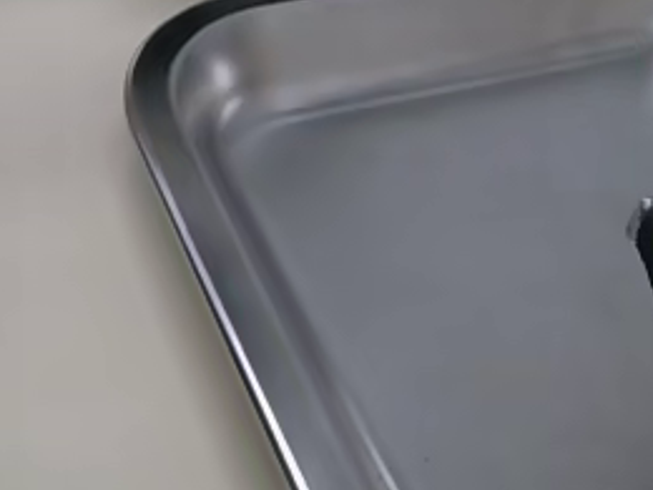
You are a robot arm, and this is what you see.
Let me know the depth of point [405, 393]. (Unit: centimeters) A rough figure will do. 20 cm
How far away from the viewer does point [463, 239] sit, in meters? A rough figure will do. 0.23 m
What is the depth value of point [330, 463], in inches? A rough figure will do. 6 in
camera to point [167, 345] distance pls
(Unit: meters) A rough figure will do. 0.20 m
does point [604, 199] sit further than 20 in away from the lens No
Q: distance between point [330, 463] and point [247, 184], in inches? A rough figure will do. 4 in
